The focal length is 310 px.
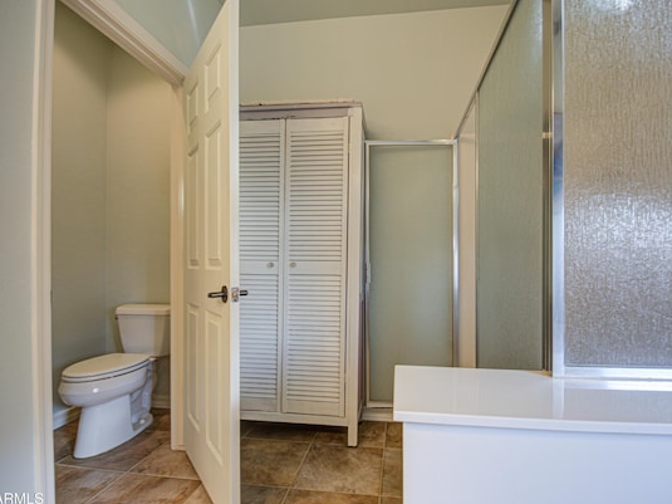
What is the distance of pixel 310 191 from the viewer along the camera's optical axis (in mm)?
1728

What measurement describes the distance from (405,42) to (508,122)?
1.42 meters

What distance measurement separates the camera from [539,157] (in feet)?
2.67

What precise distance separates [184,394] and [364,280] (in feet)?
3.85

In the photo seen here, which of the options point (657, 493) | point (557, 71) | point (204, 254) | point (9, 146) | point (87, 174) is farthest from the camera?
point (87, 174)

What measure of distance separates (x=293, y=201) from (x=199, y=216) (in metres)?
0.50

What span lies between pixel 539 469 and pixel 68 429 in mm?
2467

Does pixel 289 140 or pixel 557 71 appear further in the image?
pixel 289 140

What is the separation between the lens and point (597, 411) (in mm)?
543

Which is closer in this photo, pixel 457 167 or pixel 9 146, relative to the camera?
pixel 9 146

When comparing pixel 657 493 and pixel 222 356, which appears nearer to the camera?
pixel 657 493

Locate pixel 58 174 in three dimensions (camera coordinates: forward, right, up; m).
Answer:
(2.02, -1.70, 0.48)

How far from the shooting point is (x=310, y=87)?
2201mm

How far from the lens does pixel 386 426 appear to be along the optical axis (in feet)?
6.17

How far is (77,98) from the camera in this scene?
212 cm

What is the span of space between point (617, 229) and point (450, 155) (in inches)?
57.1

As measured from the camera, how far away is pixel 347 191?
169 cm

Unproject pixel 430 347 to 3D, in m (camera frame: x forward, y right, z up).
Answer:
(2.02, 0.65, -0.65)

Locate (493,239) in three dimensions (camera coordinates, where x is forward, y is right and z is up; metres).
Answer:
(1.23, 0.66, 0.05)

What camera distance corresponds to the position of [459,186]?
192 centimetres

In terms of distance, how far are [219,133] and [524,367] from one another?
1.36 meters

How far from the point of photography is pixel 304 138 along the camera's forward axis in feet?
5.71

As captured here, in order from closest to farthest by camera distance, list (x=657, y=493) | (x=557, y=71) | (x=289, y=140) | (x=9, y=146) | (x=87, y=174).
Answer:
(x=657, y=493), (x=557, y=71), (x=9, y=146), (x=289, y=140), (x=87, y=174)
